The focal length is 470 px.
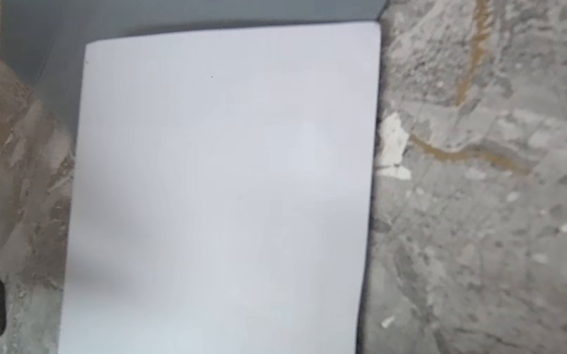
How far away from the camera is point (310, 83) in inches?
4.41

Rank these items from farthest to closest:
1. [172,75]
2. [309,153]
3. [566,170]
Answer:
[172,75]
[309,153]
[566,170]

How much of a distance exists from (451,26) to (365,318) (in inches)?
2.34

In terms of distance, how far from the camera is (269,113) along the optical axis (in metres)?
0.12

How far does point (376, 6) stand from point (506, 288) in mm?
62

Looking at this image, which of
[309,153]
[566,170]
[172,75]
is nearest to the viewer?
[566,170]

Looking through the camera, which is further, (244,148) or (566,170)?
(244,148)

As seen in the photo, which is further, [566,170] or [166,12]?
[166,12]

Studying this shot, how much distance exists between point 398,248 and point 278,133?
0.04 m

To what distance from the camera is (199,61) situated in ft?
0.43

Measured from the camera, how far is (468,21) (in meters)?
0.09

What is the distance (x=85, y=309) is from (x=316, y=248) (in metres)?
0.08

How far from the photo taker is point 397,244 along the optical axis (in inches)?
3.78

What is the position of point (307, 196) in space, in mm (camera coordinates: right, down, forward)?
(6, 4, 109)

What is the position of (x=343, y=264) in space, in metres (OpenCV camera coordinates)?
(0.014, 0.018, 0.102)

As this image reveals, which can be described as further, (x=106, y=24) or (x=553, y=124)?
(x=106, y=24)

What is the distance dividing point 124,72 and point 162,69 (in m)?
0.02

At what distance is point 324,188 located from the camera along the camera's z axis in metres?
0.11

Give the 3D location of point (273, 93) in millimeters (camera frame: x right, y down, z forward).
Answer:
(-2, -19, 117)

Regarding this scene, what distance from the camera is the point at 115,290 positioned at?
14.0 centimetres

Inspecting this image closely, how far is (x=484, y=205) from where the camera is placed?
88 millimetres

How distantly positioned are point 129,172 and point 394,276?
0.283 feet

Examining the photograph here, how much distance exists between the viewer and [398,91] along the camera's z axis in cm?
10.1
